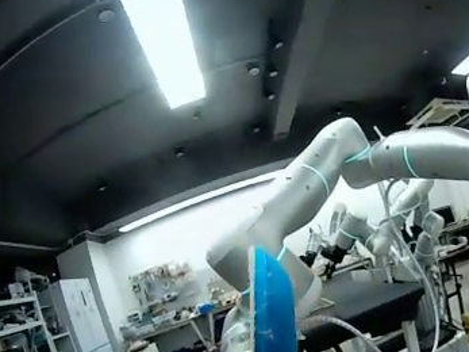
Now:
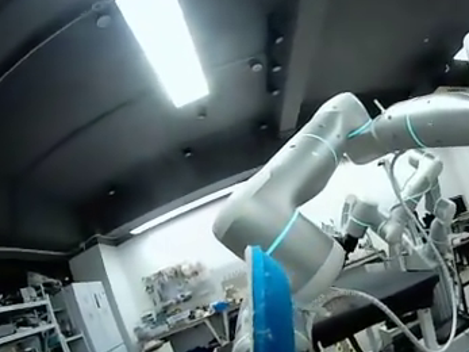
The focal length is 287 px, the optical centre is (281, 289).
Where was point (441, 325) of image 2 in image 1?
[425, 336]
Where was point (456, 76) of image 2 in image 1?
[452, 88]
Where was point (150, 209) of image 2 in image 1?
[140, 207]
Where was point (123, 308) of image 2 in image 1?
[109, 306]
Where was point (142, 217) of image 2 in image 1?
[131, 215]
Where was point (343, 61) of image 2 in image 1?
[340, 68]
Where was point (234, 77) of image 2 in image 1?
[231, 80]
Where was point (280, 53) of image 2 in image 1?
[279, 58]
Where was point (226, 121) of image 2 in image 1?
[220, 123]
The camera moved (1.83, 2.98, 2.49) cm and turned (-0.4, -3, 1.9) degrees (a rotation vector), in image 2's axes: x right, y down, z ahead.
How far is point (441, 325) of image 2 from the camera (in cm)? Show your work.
Same point in image 1: (425, 336)
Lens distortion: too large to triangulate
Estimated depth ≈ 157.2 cm
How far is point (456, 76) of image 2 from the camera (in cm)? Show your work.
Same point in image 1: (452, 88)
Lens distortion: too large to triangulate
Estimated depth ≈ 300.3 cm
